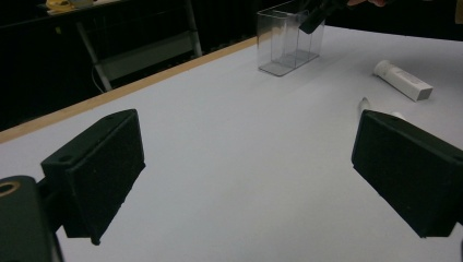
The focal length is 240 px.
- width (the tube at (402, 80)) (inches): 1
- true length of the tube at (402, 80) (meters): 0.09
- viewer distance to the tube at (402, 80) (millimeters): 329
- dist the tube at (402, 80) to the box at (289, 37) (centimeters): 18
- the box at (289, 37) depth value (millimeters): 397
